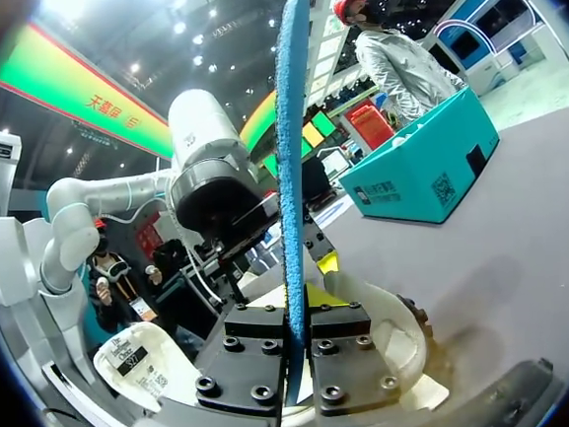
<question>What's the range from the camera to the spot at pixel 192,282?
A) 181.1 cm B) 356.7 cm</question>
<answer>A</answer>
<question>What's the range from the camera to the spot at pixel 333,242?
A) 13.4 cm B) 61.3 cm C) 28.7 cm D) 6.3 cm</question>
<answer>B</answer>
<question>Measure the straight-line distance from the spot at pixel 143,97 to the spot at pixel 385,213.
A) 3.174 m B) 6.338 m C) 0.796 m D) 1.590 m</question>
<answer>B</answer>
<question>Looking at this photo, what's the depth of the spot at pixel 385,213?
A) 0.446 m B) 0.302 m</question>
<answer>A</answer>
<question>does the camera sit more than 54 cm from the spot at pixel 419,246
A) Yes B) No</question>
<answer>B</answer>
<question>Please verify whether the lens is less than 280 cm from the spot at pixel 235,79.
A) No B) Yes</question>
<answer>A</answer>
